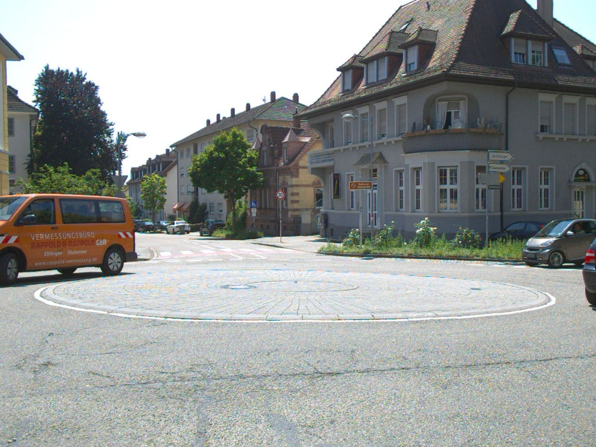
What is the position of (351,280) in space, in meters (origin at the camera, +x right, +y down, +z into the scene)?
(1.25, 1.26, 14.90)

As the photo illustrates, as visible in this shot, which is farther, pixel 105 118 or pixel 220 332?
pixel 105 118

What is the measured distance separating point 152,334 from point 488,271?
42.5ft

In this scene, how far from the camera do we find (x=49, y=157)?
53.1m

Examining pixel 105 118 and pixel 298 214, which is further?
pixel 105 118

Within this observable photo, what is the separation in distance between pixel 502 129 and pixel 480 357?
27372 mm

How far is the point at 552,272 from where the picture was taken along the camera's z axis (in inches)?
702

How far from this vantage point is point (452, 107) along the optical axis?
33283 millimetres

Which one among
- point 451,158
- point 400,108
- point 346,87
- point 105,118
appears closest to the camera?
point 451,158

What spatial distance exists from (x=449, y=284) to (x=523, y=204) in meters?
22.0

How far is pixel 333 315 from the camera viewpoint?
343 inches

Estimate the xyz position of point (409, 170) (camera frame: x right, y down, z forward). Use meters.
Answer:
(5.85, -2.67, 33.33)

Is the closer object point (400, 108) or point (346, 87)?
point (400, 108)

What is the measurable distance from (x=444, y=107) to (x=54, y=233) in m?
23.6

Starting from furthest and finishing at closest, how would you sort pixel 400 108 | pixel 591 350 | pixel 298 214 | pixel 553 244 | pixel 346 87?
pixel 298 214 → pixel 346 87 → pixel 400 108 → pixel 553 244 → pixel 591 350

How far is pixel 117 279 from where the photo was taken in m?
14.6

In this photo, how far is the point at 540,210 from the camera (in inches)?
1348

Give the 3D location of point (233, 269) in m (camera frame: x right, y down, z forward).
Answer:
(-1.81, 1.24, 18.12)

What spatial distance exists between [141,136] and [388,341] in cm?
2744

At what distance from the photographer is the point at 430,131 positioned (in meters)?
31.6

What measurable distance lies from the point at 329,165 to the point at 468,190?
1361 cm

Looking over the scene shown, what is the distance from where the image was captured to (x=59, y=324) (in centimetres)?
847

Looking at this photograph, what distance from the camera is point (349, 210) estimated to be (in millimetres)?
40621
